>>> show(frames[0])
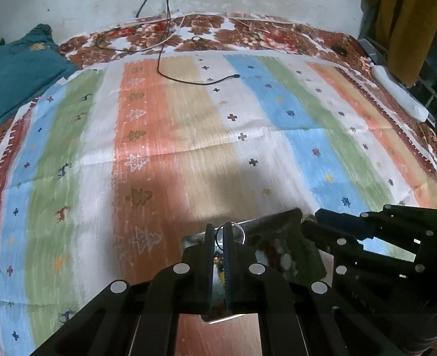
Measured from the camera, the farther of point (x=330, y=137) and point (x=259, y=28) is point (x=259, y=28).
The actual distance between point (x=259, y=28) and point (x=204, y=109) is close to 654 mm.
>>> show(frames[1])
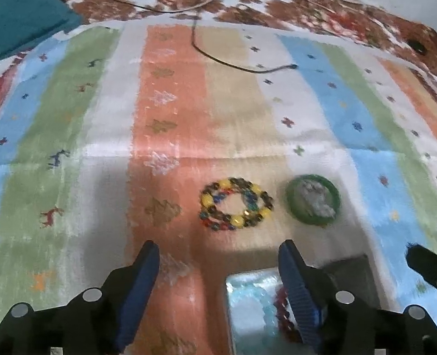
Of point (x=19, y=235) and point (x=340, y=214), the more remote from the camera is point (x=340, y=214).
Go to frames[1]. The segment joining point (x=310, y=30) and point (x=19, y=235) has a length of 818 mm.
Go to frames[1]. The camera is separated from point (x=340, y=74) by 521 mm.
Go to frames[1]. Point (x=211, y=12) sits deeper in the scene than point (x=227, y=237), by 335 mm.
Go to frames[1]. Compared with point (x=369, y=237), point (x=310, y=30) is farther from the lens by 350 mm.
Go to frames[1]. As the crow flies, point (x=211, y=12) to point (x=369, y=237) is 655 mm.
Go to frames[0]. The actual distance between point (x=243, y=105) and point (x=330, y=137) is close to 208 mm.
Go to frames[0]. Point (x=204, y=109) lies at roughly 401 mm from the camera.
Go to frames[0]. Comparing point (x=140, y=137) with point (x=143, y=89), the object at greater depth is point (x=143, y=89).
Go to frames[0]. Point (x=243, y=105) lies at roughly 420 mm from the camera.
